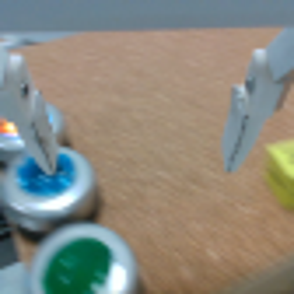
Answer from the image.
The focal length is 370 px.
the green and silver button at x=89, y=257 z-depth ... 228 mm
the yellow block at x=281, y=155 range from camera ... 282 mm
